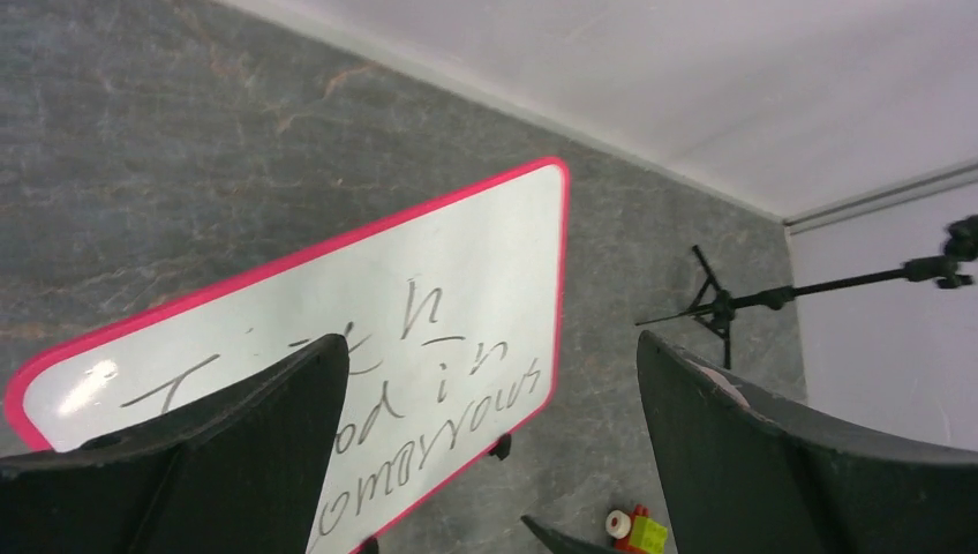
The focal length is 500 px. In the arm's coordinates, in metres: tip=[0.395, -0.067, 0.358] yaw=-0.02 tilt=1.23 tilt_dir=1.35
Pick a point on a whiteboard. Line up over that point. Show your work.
Whiteboard: at (436, 283)
Where the gripper would land: (301, 400)
Offset right in the picture ≈ 0.057 m
Offset up in the picture ≈ 0.073 m
Picture right, in the arm's axes = (cos(yaw), sin(yaw)) = (cos(-0.02), sin(-0.02)) = (1.000, -0.020)
Picture up, in the arm's axes = (-sin(yaw), cos(yaw)) = (0.020, 1.000)
Move = offset right · picture right + offset up · picture up = 0.057 · (1.000, -0.020) + 0.073 · (0.020, 1.000) = (0.058, 0.072) m
Target = tip + move = (0.395, -0.067) + (0.058, 0.072) = (0.453, 0.005) m
Distance to move = √(0.058² + 0.072²) = 0.092 m
Lined up before moving (within 0.02 m)? 0.092 ≥ 0.02, so no
